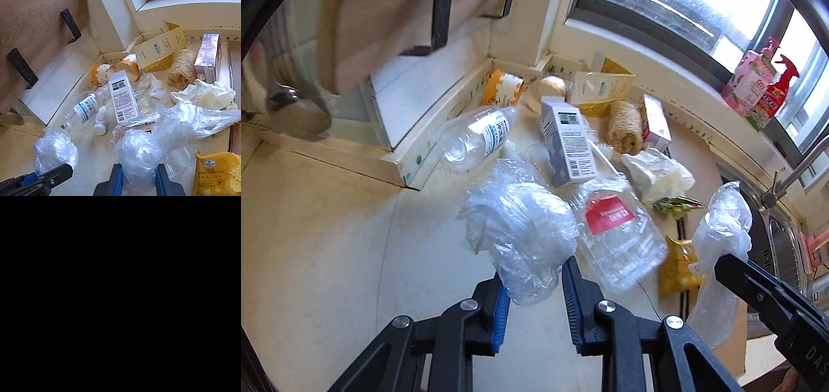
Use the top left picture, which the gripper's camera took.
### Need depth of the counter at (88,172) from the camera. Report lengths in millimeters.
269 mm

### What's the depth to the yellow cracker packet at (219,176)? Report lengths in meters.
0.149 m

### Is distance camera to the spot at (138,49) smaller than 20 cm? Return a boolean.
False

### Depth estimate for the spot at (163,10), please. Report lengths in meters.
0.413 m

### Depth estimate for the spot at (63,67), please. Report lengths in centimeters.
39.0 cm

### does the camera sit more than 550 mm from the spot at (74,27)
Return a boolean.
False

